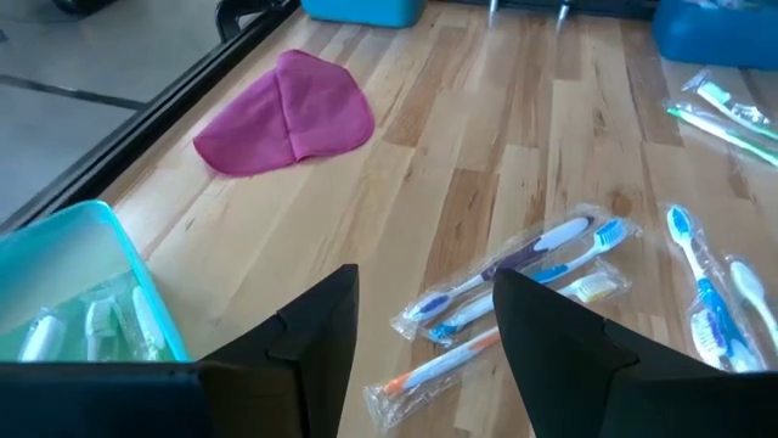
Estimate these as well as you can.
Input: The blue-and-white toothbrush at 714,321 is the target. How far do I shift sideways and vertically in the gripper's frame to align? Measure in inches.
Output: 8.3 in right, then 3.9 in down
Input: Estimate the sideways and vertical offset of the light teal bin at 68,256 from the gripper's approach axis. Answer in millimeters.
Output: 247 mm left, then 65 mm down
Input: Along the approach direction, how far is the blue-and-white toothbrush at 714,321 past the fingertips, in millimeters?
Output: 131 mm
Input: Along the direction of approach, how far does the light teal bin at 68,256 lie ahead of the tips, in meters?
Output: 0.162 m
